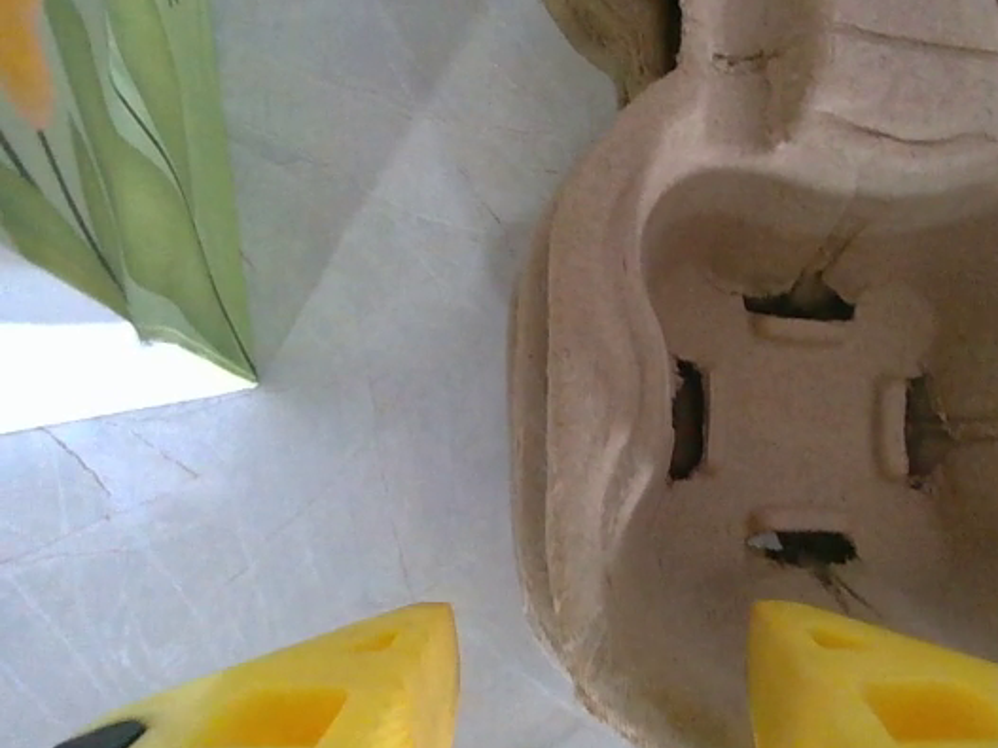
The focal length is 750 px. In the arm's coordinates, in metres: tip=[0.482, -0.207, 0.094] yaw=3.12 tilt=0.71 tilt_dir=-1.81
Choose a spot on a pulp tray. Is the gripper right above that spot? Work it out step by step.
Pulp tray: pixel (834, 284)
Spot straight below the gripper: (601, 643)
Offset right in the picture ~ 0.052 m
Offset up in the picture ~ 0.060 m
Picture right, in the arm's axes = (cos(yaw), sin(yaw)) = (cos(3.12), sin(3.12)) = (-1.000, 0.022)
Picture up, in the arm's axes = (-sin(yaw), cos(yaw)) = (-0.022, -1.000)
Move = offset right * picture right + offset up * picture up = 0.052 * (-1.000, 0.022) + 0.060 * (-0.022, -1.000) = (-0.053, -0.059) m
Goal = tip + move = (0.482, -0.207) + (-0.053, -0.059) = (0.429, -0.266) m
Distance to move = sqrt((-0.053)**2 + (-0.059)**2) = 0.079 m
Lined up (within 0.02 m)? 0.079 >= 0.02, so no
